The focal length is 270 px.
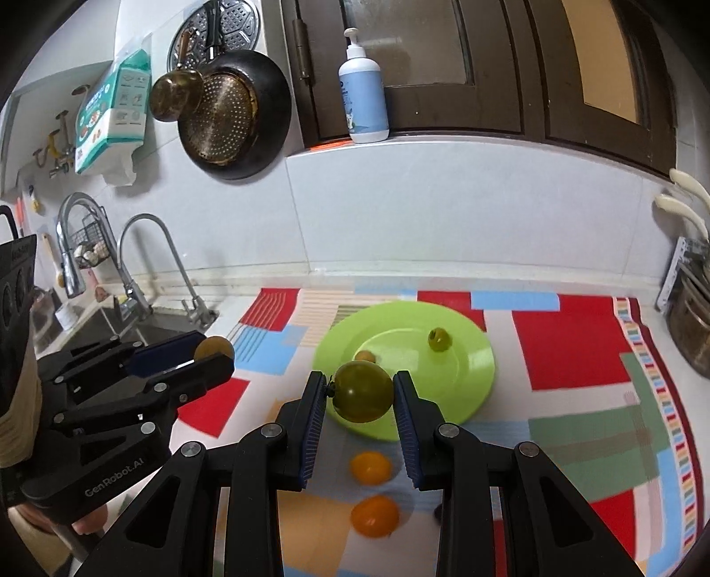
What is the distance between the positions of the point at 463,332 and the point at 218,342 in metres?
0.29

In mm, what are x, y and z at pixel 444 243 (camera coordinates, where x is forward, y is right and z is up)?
(392, 129, 94)

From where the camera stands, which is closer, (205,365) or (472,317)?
(205,365)

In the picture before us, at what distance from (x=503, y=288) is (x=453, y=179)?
0.19 metres

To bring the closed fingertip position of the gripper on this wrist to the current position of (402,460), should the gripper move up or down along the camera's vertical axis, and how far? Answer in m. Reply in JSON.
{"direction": "down", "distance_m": 0.112}

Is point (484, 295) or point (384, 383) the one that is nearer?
point (384, 383)

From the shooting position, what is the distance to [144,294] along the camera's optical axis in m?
0.64

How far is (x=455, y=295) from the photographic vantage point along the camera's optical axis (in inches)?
16.03

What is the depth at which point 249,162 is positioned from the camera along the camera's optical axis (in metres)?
0.35

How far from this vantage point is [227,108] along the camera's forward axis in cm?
28.2

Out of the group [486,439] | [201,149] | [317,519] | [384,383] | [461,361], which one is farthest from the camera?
[201,149]

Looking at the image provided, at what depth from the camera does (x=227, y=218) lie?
45.0cm

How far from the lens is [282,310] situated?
0.46 metres

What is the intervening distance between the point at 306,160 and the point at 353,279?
8.14 inches

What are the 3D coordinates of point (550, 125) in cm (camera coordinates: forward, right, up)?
(28.1, 30.2, 28.5)

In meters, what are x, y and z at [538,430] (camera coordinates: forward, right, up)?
(0.222, 0.189, -0.132)

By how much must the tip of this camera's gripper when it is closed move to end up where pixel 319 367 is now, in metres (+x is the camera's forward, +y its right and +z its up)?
(0.193, -0.049, -0.039)

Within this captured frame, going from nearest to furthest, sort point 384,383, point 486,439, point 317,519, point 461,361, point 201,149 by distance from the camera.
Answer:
point 384,383 → point 317,519 → point 486,439 → point 461,361 → point 201,149

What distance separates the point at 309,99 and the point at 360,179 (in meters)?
0.18

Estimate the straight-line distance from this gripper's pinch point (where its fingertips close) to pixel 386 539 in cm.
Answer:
16.7

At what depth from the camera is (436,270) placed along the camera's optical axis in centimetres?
41.7

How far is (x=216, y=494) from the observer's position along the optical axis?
56mm

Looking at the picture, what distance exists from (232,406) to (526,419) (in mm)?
349

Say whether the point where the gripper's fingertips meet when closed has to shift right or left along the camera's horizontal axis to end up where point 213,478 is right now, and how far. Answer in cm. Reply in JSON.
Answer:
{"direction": "left", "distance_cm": 4.1}

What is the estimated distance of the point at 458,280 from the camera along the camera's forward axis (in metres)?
0.41

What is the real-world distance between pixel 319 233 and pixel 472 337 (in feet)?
0.93
